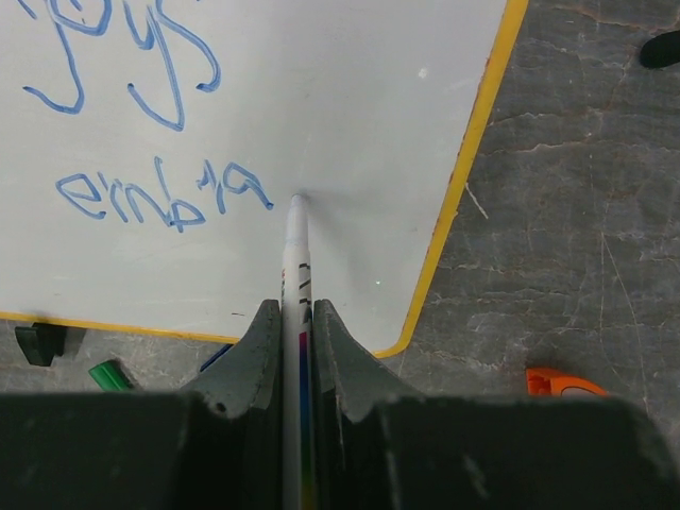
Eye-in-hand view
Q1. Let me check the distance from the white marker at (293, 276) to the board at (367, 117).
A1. The distance is about 62 mm.

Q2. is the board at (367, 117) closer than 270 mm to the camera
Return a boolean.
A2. true

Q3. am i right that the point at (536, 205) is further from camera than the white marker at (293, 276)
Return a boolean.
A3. true

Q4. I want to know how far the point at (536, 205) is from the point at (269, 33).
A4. That's roughly 221 mm.

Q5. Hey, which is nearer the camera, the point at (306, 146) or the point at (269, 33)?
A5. The point at (269, 33).

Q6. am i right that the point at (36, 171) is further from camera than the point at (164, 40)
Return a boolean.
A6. true

